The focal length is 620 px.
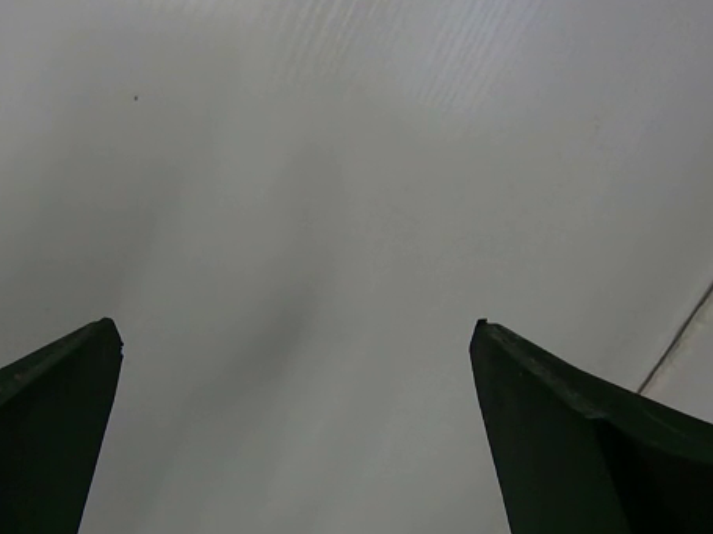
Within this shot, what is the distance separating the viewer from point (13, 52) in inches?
8.43

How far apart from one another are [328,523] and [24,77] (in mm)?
266

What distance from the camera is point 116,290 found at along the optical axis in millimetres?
257

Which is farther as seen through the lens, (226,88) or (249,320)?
(249,320)

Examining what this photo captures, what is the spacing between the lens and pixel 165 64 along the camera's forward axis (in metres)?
0.231

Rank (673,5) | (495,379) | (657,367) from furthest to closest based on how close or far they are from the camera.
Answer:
(657,367)
(673,5)
(495,379)

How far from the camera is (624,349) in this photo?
35.4cm

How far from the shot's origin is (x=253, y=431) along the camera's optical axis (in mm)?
303

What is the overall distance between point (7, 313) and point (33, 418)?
0.171 metres

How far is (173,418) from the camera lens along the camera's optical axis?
0.287m

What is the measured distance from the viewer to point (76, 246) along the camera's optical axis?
0.246m

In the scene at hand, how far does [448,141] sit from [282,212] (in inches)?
3.18

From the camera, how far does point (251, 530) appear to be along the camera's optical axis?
325 mm

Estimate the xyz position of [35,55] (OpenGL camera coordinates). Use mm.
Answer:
(-118, 78, -216)

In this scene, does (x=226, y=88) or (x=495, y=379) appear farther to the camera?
(x=226, y=88)

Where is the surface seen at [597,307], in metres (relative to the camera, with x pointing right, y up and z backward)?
(0.129, -0.022, -0.337)

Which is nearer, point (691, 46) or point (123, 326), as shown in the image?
point (123, 326)

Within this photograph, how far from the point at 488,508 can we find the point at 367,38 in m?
0.276

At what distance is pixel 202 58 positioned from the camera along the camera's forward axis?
0.234m

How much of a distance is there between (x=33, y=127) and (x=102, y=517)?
0.625ft

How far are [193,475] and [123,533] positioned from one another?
47 millimetres

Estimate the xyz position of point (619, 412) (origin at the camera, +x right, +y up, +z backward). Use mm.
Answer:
(37, -21, -90)

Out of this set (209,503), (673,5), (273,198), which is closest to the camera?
(273,198)
